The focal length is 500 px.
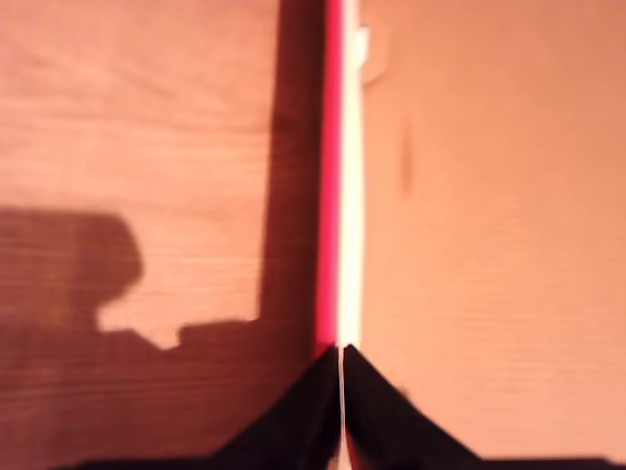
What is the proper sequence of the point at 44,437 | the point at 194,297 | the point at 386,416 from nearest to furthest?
the point at 386,416 < the point at 44,437 < the point at 194,297

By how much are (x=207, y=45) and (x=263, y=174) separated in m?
0.07

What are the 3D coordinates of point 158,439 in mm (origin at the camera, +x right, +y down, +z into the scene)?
(-52, 69, 167)

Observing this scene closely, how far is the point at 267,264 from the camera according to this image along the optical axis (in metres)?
0.21

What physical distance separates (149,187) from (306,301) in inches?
3.07

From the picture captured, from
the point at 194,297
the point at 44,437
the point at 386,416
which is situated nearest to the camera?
the point at 386,416

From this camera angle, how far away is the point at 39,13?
201 millimetres

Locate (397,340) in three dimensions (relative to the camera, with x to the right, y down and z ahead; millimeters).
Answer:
(35, 43, 202)

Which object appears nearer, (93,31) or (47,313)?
(47,313)

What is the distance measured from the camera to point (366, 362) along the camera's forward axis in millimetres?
118

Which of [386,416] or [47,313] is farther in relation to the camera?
[47,313]

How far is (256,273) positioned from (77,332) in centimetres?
6.9

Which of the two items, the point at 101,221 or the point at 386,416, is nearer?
the point at 386,416

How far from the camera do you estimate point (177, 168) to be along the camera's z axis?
0.679 feet

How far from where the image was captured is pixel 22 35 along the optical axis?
0.639 feet

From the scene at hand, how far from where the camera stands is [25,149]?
182mm

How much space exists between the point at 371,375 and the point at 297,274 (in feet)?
0.35

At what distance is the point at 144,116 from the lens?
0.21m

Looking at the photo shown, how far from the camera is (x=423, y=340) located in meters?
0.20

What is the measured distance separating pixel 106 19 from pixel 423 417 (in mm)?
204

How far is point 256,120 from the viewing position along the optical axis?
233mm

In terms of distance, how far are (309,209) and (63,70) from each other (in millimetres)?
110

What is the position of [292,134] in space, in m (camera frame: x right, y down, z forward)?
(-0.010, -0.048, 0.238)
